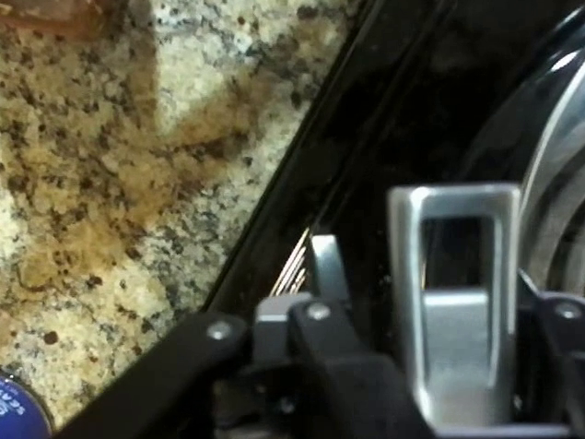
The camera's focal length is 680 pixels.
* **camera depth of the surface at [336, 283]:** 14.3 cm
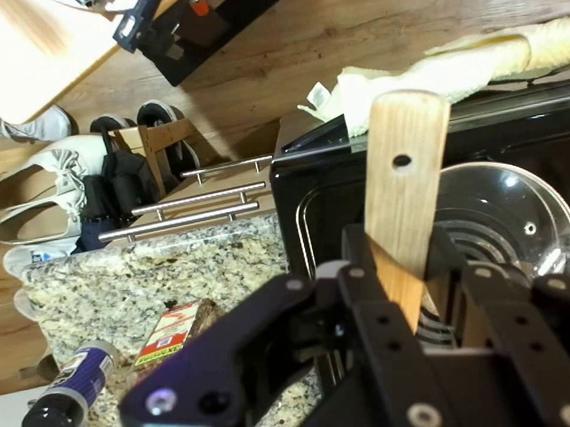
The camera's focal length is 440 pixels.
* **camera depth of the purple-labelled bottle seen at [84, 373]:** 44.6 cm
